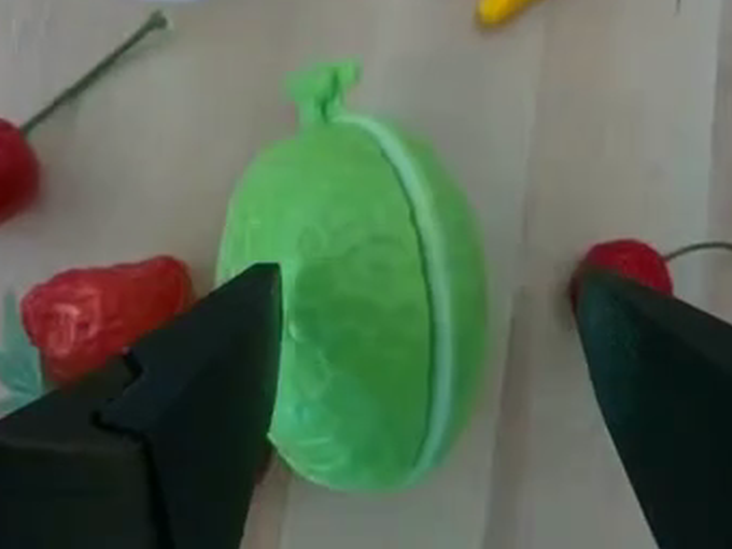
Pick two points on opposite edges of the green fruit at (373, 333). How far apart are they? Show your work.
Physical size: about 8.6 cm
Edges: (290, 83), (420, 475)
Size in the image = sqrt((420 - 290)^2 + (475 - 83)^2) = 413 px
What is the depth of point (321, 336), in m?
0.116
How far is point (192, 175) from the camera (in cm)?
15.8
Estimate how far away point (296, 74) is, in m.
0.165
